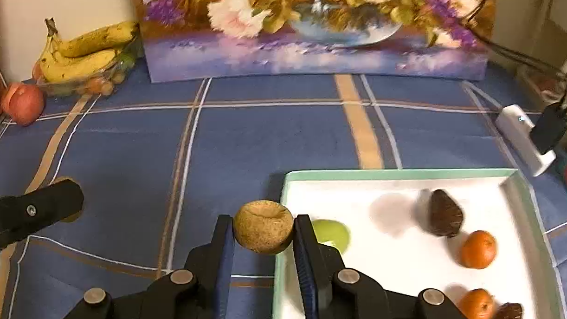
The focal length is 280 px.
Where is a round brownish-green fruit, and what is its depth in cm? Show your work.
Pixel: (262, 224)
Edge pixels: (233, 227), (292, 227)
Size in the image = 292 − 233 = 59 px
Actual size ≈ 2.4 cm
Depth = focal length × actual size / size in the image = 280 × 2.4 / 59 = 11.4 cm
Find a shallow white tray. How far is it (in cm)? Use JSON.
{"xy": [381, 207], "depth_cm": 26.4}
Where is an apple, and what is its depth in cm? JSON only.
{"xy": [23, 102], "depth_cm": 37.4}
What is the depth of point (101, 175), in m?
0.313
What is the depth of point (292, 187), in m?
0.276
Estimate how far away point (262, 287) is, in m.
0.225
